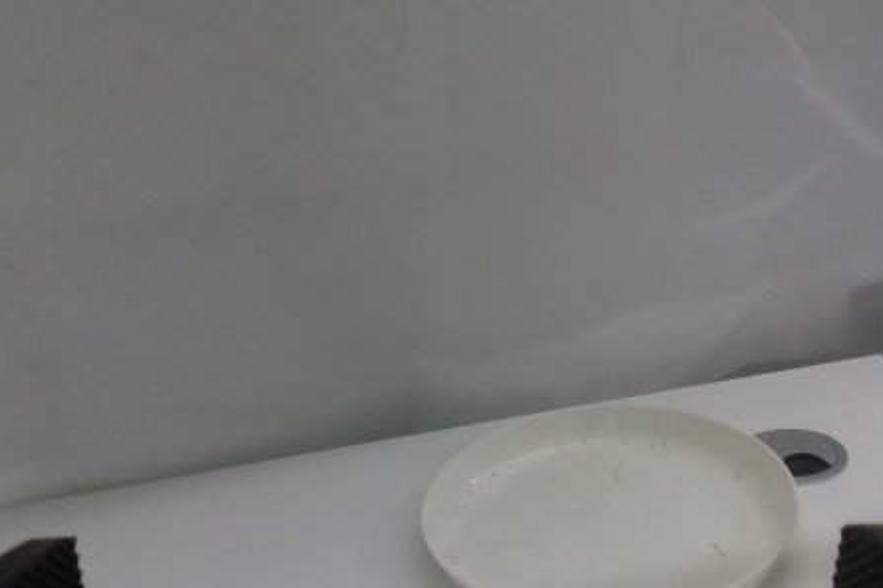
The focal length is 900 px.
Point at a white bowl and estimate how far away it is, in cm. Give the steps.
Position in the image: (611, 513)
Opposite edges: (422, 522), (796, 522)
Apparent size = 796 - 422 = 374 px
Real size ≈ 17.6 cm
Depth = focal length × real size / apparent size = 900 × 17.6 / 374 = 42.4 cm
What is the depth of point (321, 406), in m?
0.596
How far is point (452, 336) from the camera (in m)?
0.587
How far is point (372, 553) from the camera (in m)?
0.471
